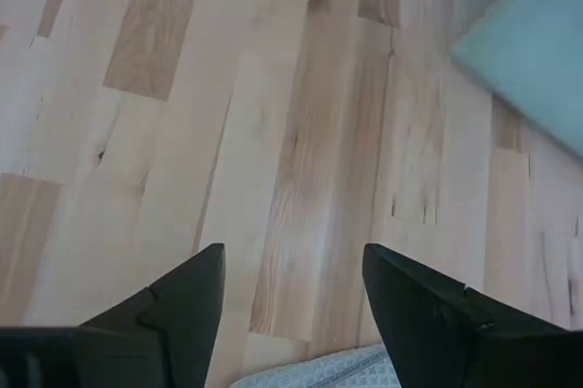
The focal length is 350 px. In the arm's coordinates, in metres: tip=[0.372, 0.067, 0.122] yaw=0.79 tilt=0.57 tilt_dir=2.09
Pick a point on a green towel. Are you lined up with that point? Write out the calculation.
Green towel: at (547, 70)
Going straight down, the gripper lands at: (244, 259)
Error right in the image ≈ 0.233 m
Error up in the image ≈ 0.148 m
Image right, in the arm's axes = (cos(yaw), sin(yaw)) = (cos(0.79), sin(0.79)) = (0.704, 0.710)
Image up, in the arm's axes = (-sin(yaw), cos(yaw)) = (-0.710, 0.704)
Move = error right × image right + error up × image up = 0.233 × (0.704, 0.710) + 0.148 × (-0.710, 0.704) = (0.059, 0.270) m
Goal = tip + move = (0.372, 0.067) + (0.059, 0.270) = (0.431, 0.337) m
Distance to move = √(0.059² + 0.270²) = 0.276 m
Lined up (within 0.02 m)? 0.276 ≥ 0.02, so no
